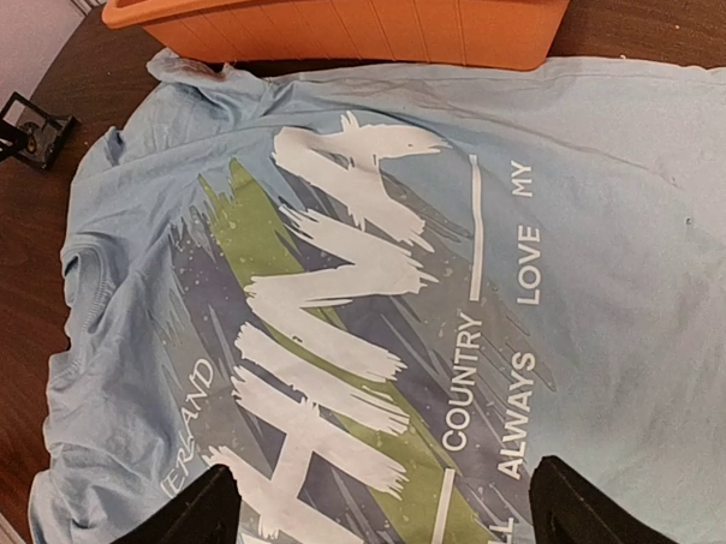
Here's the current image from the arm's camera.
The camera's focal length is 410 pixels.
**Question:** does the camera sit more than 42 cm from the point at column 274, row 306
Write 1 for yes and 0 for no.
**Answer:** 0

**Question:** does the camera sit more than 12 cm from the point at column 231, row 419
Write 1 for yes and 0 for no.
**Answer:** 1

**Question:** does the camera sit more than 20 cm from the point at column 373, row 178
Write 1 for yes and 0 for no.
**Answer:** 1

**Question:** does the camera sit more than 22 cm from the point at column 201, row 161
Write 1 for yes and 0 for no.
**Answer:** 1

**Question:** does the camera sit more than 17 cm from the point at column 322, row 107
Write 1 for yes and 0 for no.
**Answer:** 1

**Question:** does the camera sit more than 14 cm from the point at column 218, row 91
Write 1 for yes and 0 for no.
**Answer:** 1

